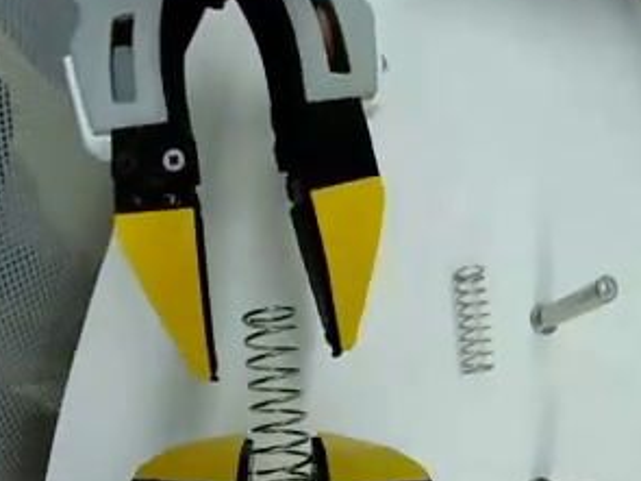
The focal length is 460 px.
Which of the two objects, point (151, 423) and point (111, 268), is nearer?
point (151, 423)

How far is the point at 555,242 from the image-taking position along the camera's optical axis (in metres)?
0.238

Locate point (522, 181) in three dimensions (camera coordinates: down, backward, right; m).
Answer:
(-0.034, -0.252, 0.120)

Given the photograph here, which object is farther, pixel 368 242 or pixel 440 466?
pixel 440 466

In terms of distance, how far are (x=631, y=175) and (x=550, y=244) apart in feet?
0.338

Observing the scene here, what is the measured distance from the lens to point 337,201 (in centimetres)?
11.9

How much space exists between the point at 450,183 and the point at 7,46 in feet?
0.798

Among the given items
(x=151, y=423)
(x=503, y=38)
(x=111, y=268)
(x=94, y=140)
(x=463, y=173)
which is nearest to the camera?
(x=94, y=140)

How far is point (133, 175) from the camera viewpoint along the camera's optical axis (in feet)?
0.355

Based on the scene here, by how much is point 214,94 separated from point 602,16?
1.209 feet

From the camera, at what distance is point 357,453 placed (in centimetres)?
9.9

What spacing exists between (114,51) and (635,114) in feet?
1.178

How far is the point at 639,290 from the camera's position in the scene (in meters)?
0.232

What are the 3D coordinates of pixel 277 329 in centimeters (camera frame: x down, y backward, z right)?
(4.0, -20.5, -1.9)

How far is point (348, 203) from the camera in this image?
120 mm

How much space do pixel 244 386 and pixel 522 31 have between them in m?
0.319

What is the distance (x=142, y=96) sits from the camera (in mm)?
108

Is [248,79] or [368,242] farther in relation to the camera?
[248,79]

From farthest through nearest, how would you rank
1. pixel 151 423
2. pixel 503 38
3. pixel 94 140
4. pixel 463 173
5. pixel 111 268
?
pixel 503 38, pixel 463 173, pixel 111 268, pixel 151 423, pixel 94 140

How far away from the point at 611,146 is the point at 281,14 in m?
0.266

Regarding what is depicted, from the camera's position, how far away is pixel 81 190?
24.0 centimetres

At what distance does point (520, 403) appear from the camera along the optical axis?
20.2 centimetres

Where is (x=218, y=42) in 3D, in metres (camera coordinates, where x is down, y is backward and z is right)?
(-0.130, -0.276, -0.064)
